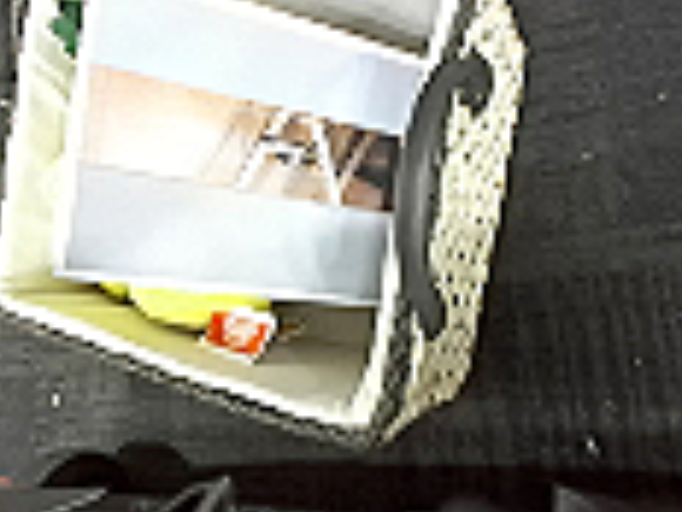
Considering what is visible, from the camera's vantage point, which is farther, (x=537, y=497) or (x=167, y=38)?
(x=537, y=497)

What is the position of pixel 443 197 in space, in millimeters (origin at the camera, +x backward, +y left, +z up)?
(-294, -57, 33)

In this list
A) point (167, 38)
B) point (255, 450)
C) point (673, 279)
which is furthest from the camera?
point (255, 450)

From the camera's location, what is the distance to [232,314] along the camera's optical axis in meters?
0.371

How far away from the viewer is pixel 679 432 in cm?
35.3

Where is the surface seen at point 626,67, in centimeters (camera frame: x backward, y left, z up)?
(-38.3, -20.3, 13.4)

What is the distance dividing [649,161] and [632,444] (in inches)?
7.67

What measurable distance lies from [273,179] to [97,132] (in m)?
0.101

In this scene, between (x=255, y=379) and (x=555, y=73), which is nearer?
(x=255, y=379)

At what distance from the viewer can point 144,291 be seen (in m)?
0.379

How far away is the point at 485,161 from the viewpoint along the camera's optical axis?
0.353 metres

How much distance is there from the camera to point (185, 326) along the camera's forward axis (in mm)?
395

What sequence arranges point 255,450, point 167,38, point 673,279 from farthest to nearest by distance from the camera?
point 255,450, point 673,279, point 167,38

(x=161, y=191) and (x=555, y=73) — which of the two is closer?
(x=161, y=191)

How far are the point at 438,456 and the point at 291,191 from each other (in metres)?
0.250

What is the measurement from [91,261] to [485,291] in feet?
0.944

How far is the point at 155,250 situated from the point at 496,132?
24.2 cm

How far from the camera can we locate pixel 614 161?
0.382 meters

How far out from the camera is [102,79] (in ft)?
0.864

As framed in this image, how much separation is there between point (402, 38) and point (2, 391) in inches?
26.79

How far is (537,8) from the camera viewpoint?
411mm

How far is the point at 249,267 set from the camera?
310 millimetres

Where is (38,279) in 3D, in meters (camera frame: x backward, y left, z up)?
(-0.444, 0.274, -0.021)
